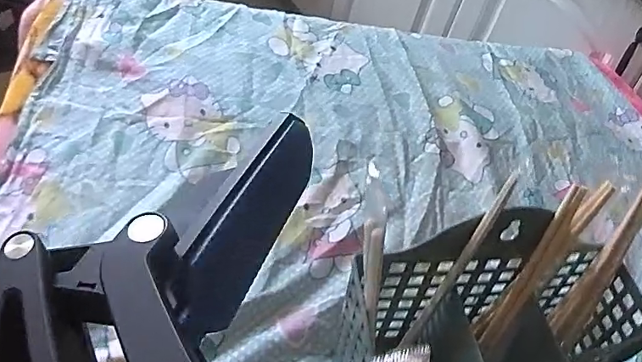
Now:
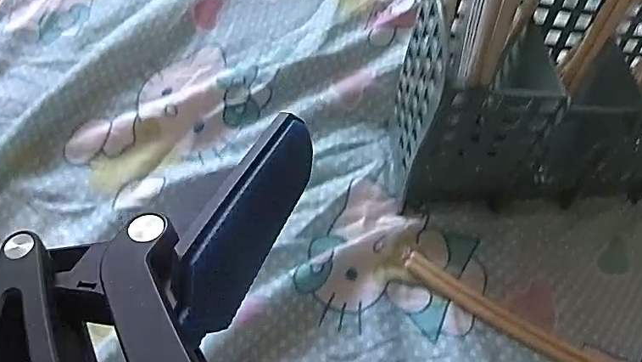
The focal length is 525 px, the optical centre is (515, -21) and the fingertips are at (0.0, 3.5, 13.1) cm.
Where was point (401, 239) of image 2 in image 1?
out of view
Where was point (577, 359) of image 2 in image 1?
out of view
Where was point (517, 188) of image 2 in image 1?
out of view
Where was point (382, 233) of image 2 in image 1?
out of view
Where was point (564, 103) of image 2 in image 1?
out of view
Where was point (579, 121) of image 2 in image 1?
out of view
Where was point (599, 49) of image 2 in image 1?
[519, 308]
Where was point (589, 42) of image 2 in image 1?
[511, 301]
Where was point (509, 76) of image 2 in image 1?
[432, 353]
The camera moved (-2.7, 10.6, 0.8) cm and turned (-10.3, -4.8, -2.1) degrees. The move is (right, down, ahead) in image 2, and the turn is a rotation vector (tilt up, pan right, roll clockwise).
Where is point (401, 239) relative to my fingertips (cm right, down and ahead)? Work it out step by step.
In image 1: out of view, so can't triangulate
Estimated depth: about 25.0 cm
Right of the camera: about -6.1 cm
Down from the camera: about 13.8 cm
From the fingertips = (right, down, depth) - fingertips = (-6.1, 13.8, 25.0) - (0.0, 3.5, 13.1) = (-6.1, 10.3, 11.9) cm
Would closing now pinch that exact spot? no
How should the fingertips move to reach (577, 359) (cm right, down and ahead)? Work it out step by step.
In image 1: out of view, so can't triangulate
Estimated depth: about 22.7 cm
Right of the camera: about 3.3 cm
Down from the camera: about 20.4 cm
From the fingertips = (right, down, depth) - fingertips = (3.3, 20.4, 22.7) - (0.0, 3.5, 13.1) = (3.3, 16.9, 9.6) cm
Would closing now pinch that exact spot? no
